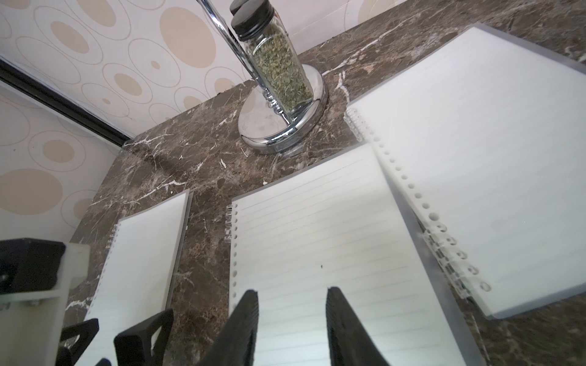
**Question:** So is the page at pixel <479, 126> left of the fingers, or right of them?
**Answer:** right

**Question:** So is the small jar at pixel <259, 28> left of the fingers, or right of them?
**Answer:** left

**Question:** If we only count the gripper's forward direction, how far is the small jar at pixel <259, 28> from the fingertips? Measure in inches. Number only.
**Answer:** 6.5

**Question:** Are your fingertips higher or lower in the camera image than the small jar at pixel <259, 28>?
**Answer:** lower

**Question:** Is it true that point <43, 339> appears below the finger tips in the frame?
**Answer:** yes

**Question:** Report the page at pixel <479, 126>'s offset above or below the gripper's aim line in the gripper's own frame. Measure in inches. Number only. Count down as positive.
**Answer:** -2.0

